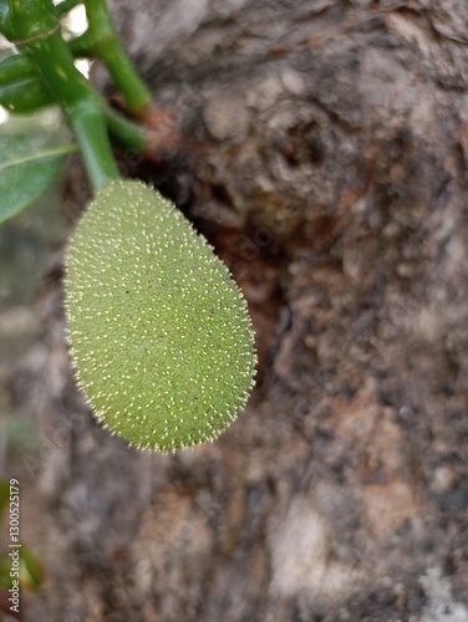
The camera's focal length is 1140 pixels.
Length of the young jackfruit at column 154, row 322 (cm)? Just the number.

6.0

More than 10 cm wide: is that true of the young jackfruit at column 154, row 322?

no

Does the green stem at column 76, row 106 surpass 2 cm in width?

no

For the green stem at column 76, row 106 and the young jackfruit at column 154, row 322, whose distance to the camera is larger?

green stem

